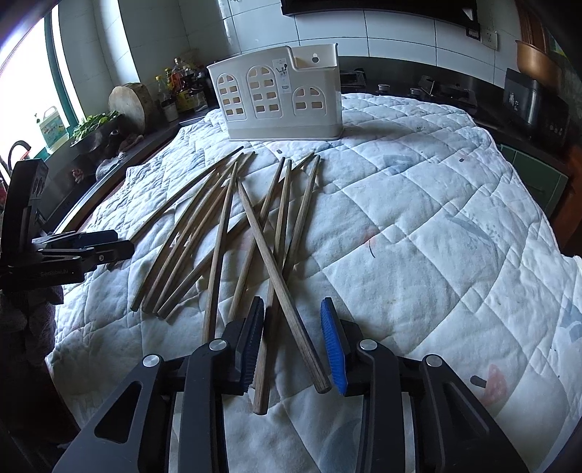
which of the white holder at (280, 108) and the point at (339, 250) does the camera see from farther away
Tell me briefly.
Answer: Probably the white holder at (280, 108).
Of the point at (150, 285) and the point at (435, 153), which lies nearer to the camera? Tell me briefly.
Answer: Closer: the point at (150, 285)
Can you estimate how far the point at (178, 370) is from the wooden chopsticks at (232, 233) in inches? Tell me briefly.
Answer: Straight line: 5.1 inches.
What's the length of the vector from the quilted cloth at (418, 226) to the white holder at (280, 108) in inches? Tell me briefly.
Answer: Around 9.2 inches, point to point.
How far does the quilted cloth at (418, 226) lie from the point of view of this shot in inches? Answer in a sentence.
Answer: The camera is 6.4 inches from the quilted cloth at (418, 226).
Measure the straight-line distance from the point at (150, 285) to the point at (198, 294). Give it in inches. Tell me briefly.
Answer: Around 2.1 inches.
